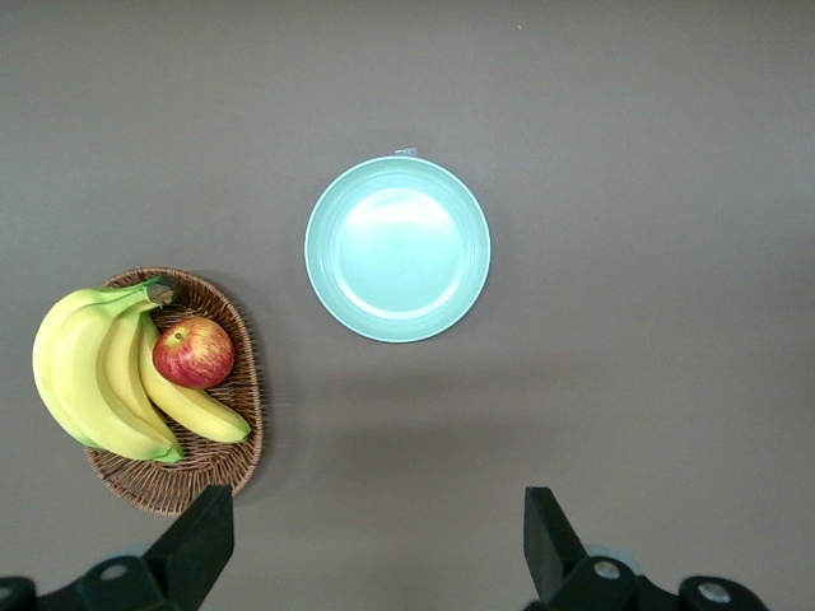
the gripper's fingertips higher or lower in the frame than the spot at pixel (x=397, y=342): Lower
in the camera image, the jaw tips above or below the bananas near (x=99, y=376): Below
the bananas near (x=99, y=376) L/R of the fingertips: Left
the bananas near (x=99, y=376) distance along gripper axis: 30 cm
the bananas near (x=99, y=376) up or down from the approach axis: Down
